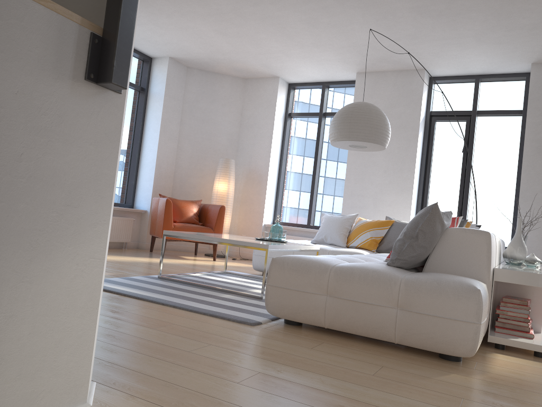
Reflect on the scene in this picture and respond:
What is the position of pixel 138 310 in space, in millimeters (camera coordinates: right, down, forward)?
(-802, 651, 2852)

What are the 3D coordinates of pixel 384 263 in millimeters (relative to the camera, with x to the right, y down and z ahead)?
(781, 410, 3230)

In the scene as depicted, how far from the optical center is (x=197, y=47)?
22.1ft

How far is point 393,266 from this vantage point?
289 centimetres

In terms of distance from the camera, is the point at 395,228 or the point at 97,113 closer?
the point at 97,113

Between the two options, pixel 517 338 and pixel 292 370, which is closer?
pixel 292 370

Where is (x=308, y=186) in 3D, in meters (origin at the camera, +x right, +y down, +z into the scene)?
(0.62, -0.28, 7.74)

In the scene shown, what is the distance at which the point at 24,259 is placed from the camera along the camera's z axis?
104 cm

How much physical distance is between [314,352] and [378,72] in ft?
17.8

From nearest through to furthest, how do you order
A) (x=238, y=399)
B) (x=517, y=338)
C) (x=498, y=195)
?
(x=238, y=399) → (x=517, y=338) → (x=498, y=195)

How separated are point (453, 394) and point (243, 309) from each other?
157 cm

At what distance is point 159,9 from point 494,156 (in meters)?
4.79

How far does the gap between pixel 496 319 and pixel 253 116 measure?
5.46 m

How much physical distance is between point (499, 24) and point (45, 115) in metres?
5.23

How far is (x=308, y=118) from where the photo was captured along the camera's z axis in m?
7.86

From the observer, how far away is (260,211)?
24.9 feet

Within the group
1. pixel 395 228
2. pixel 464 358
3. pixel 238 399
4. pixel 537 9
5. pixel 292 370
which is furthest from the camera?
pixel 395 228

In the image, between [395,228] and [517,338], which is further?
[395,228]

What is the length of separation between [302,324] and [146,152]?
5062 millimetres

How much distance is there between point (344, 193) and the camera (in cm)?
695

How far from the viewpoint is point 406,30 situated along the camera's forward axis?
541cm

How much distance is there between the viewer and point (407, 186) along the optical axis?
6.53 m

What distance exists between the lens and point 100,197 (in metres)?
1.21
